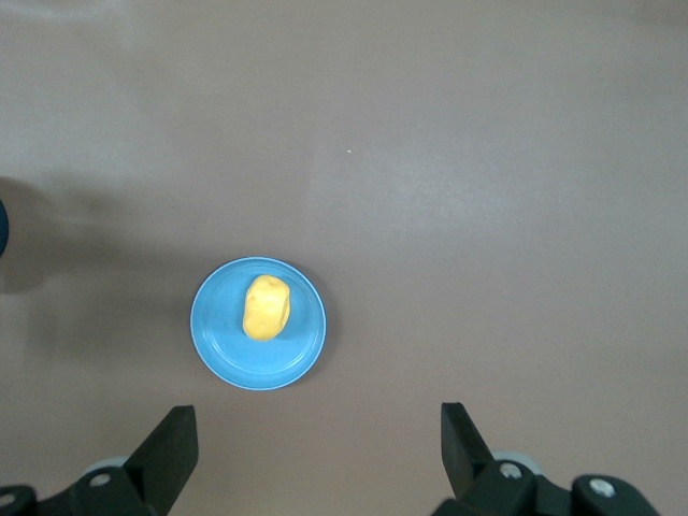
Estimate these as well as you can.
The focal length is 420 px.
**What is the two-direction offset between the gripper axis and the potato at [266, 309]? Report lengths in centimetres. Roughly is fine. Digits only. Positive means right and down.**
(-9, 5)

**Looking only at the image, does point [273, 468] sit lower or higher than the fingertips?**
lower

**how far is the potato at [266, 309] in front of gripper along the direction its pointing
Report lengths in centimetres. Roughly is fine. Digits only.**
40

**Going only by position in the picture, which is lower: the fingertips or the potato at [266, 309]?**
the fingertips

